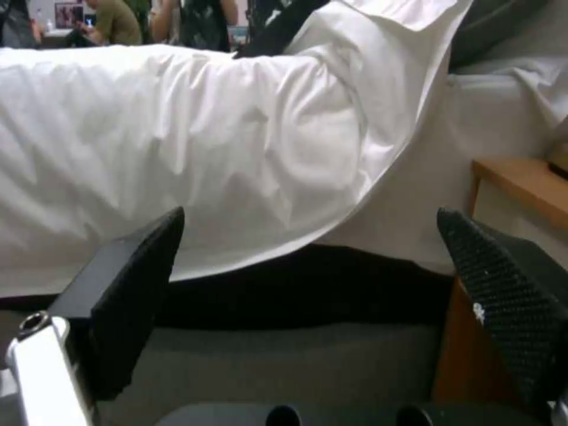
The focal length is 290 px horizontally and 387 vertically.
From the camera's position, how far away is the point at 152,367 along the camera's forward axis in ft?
1.877

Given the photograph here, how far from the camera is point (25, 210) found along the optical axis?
0.416 metres

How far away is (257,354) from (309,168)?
332 mm

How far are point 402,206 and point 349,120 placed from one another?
173 millimetres

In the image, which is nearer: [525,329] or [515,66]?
[525,329]

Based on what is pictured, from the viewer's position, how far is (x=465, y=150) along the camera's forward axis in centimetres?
46.6

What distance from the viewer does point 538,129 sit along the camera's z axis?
1.479 ft

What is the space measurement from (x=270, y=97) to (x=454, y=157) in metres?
0.311

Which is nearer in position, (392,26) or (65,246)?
(392,26)

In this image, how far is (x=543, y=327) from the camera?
0.073 metres

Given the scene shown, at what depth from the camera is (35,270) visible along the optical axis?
454mm

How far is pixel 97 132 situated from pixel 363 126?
36.6cm

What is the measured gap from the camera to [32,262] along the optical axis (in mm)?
449

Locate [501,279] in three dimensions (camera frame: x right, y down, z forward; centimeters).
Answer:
(6.6, 1.5, 8.6)

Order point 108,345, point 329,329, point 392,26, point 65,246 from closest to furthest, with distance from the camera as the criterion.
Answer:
point 108,345
point 392,26
point 65,246
point 329,329

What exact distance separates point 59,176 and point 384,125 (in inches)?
17.75

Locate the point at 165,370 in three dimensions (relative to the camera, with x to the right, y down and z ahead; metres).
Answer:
(-0.239, 0.240, 0.578)

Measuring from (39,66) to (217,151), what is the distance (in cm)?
28.2

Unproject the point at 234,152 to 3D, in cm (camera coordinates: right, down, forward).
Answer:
(-6.6, -6.0, 38.5)

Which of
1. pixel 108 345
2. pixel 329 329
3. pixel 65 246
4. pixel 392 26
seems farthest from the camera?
pixel 329 329

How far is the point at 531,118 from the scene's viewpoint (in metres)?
0.447

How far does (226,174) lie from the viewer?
38.8 cm

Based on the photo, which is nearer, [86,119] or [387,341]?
[86,119]
